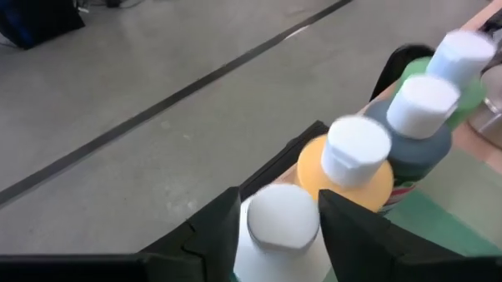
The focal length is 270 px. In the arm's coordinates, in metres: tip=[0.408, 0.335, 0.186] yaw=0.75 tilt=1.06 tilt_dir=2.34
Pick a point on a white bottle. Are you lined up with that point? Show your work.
White bottle: at (283, 237)
Where the gripper would land if it went straight down: (280, 199)
Offset right in the image ~ -0.001 m
Offset up in the image ~ -0.018 m
Image right, in the arm's axes = (cos(yaw), sin(yaw)) = (cos(0.75), sin(0.75)) = (0.732, 0.682)
Image up, in the arm's axes = (-sin(yaw), cos(yaw)) = (-0.682, 0.732)
Move = offset right * image right + offset up * image up = -0.001 * (0.732, 0.682) + (-0.018) * (-0.682, 0.732) = (0.012, -0.014) m
Goal = tip + move = (0.408, 0.335) + (0.012, -0.014) = (0.420, 0.321) m
Distance to move = sqrt(0.012**2 + (-0.014)**2) = 0.018 m
Lined up (within 0.02 m)? 0.018 < 0.02, so yes
